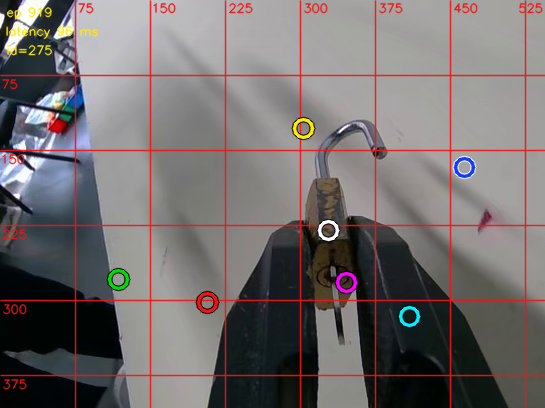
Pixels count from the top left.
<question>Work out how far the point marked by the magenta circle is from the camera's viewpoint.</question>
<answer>92 mm</answer>
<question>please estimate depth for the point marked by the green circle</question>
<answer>214 mm</answer>
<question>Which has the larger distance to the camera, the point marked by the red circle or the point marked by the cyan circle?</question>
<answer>the point marked by the red circle</answer>
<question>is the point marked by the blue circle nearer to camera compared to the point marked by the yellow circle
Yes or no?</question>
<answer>yes</answer>
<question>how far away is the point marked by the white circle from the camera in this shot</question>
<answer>91 mm</answer>
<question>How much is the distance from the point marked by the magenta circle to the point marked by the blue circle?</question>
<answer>58 mm</answer>
